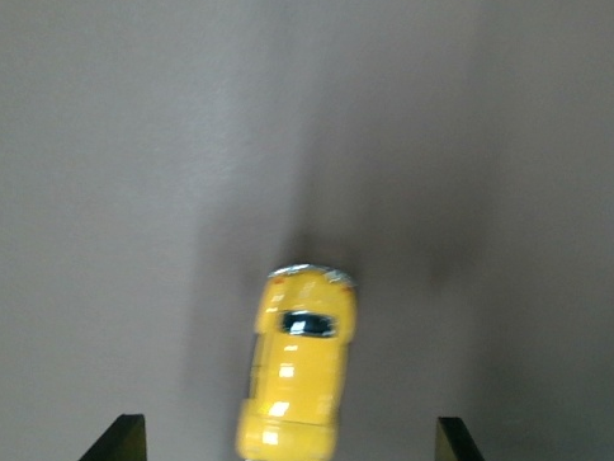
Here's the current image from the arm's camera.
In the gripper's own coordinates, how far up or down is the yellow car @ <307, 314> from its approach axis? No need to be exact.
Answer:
Up 3cm
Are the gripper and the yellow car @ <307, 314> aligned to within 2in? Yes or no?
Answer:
Yes
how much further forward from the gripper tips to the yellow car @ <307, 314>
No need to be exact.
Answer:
~5cm
